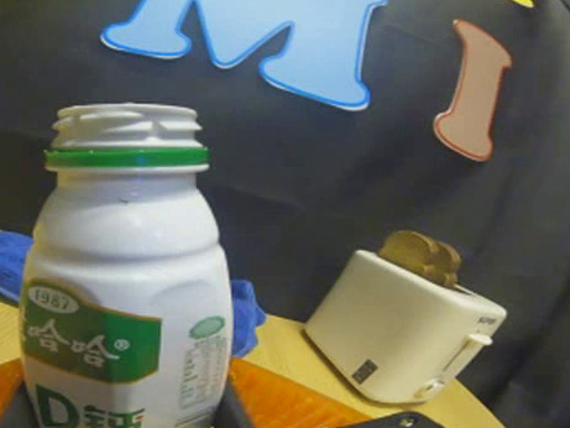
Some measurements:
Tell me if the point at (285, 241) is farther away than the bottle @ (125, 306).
Yes
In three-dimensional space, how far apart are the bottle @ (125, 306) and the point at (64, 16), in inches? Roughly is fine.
Roughly 21 inches in a straight line.
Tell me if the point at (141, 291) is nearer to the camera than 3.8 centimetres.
No
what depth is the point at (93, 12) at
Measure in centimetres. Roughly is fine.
About 41 centimetres from the camera.
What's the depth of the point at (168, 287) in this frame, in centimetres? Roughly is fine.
8 centimetres or so.
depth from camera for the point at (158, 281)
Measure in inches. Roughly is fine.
Close to 3 inches.
